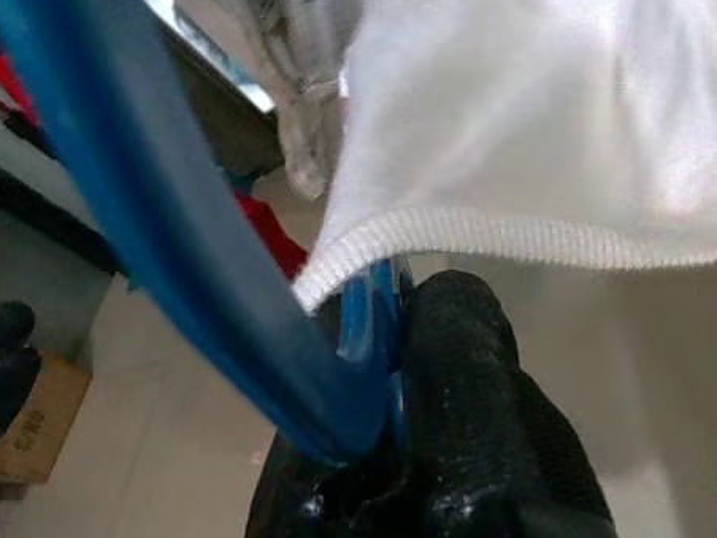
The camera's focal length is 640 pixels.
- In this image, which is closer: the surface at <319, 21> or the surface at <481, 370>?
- The surface at <481, 370>
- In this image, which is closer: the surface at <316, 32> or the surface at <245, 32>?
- The surface at <316, 32>
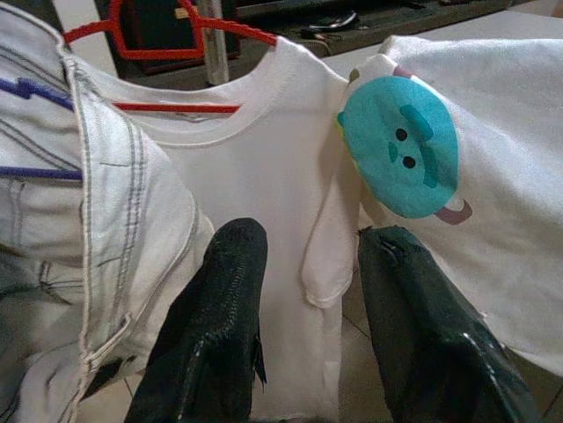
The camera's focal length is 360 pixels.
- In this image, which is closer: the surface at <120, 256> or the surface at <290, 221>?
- The surface at <120, 256>
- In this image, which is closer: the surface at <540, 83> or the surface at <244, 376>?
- The surface at <244, 376>
